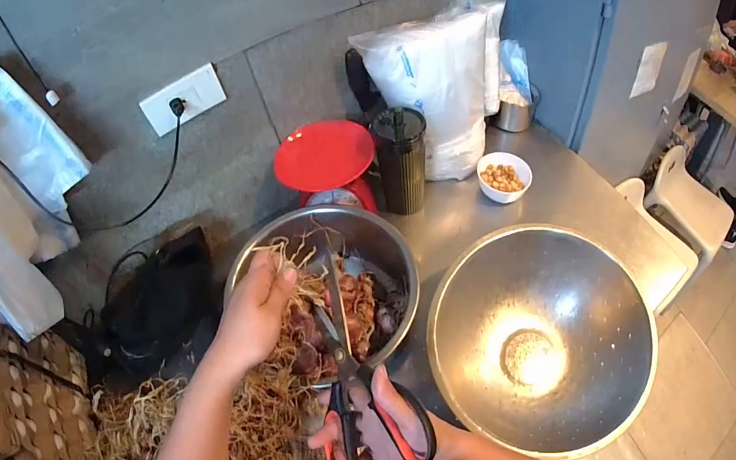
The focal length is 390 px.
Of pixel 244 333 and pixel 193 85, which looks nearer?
pixel 244 333

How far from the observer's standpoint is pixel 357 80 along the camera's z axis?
2.156 feet

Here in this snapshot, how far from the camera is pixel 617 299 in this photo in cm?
51.6

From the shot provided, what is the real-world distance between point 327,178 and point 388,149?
0.119 meters

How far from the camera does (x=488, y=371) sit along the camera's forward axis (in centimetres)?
55.2

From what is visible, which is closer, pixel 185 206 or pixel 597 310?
pixel 597 310

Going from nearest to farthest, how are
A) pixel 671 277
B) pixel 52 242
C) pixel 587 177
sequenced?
1. pixel 52 242
2. pixel 671 277
3. pixel 587 177

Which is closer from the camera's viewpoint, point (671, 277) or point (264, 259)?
point (264, 259)

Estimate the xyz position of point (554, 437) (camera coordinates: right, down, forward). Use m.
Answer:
(0.261, 0.277, 0.434)

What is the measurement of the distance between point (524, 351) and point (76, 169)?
2.355ft

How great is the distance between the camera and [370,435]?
34.1cm

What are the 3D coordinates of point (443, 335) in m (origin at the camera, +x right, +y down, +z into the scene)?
(0.115, 0.158, 0.566)

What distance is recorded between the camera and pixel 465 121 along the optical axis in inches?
27.17

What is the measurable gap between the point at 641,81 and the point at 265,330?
3.205 ft

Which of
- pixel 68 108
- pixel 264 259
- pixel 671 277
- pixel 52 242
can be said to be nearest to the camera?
pixel 264 259

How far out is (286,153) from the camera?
64.2 centimetres

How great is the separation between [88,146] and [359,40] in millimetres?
460

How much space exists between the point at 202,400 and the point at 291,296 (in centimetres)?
13.1

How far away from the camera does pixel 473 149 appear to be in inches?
29.02

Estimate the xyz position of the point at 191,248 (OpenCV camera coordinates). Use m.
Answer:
(-0.313, 0.029, 0.643)

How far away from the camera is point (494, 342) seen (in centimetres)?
58.2

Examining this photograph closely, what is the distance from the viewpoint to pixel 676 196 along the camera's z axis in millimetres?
1247

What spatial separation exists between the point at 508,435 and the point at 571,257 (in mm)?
289
